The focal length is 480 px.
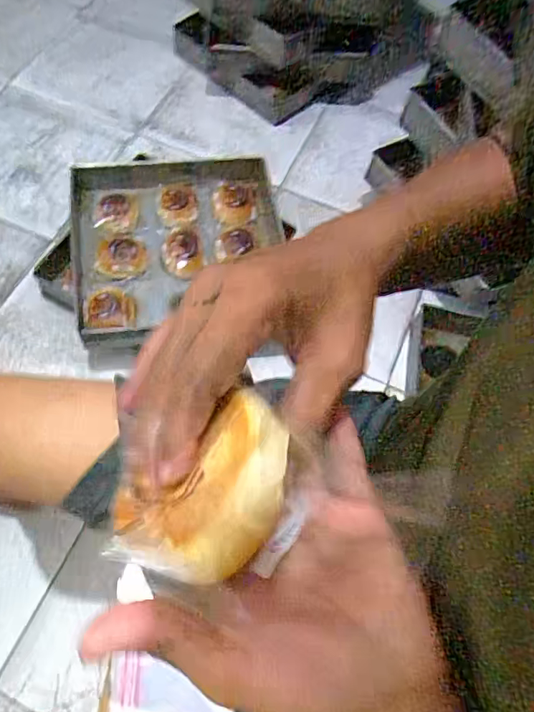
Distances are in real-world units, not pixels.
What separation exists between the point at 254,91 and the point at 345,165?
33.9 cm

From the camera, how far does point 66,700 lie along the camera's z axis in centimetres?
67.0

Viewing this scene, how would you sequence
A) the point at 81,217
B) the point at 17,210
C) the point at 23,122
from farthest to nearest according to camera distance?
the point at 23,122
the point at 17,210
the point at 81,217

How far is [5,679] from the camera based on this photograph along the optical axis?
66.1 centimetres

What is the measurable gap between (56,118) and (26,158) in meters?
0.150

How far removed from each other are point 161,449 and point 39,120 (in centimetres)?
149.9

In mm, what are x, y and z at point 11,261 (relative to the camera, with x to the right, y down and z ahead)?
(-609, -221, 1093)

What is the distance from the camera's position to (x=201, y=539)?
18.0 cm

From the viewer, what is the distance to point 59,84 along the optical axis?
1524mm

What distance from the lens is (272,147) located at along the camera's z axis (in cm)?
142.0

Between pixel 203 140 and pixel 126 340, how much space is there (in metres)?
0.778

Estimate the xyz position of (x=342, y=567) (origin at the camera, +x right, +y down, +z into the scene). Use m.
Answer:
(0.033, 0.099, 0.222)

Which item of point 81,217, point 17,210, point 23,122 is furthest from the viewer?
point 23,122

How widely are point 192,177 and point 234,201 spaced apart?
106mm

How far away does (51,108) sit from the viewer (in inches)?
55.18

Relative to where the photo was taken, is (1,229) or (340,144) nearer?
(1,229)

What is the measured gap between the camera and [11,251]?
43.48 inches

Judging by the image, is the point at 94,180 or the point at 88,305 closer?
the point at 88,305

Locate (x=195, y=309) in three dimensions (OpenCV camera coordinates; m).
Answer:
(-0.035, -0.020, 0.224)

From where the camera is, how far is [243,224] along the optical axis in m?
1.116

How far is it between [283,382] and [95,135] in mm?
1350

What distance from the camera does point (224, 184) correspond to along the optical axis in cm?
111.3

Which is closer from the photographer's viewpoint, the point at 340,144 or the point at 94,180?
the point at 94,180
